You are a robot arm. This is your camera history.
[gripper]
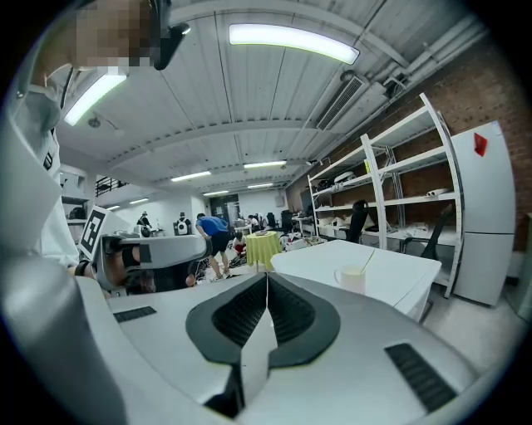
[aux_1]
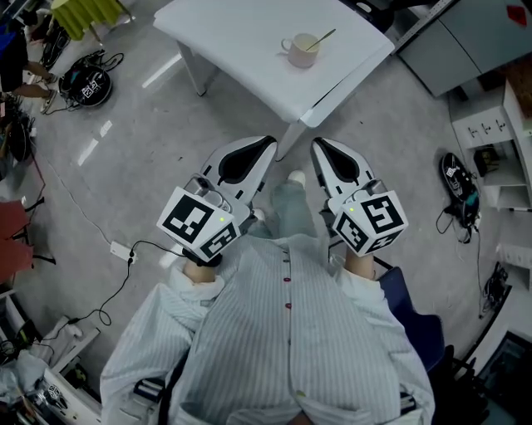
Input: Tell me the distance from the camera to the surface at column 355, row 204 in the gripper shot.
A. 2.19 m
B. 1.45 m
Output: B
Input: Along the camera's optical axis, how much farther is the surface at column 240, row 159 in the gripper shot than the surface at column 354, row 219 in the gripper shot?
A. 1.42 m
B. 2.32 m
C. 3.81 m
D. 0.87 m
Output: B
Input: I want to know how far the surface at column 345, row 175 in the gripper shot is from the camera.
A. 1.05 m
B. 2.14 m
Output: B
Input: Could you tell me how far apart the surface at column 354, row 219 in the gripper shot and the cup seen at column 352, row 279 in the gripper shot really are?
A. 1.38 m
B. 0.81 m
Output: A
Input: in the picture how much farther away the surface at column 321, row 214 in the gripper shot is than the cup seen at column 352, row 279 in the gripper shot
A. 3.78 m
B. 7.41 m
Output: A
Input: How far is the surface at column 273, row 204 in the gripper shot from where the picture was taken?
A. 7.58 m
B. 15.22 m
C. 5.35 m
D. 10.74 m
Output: C
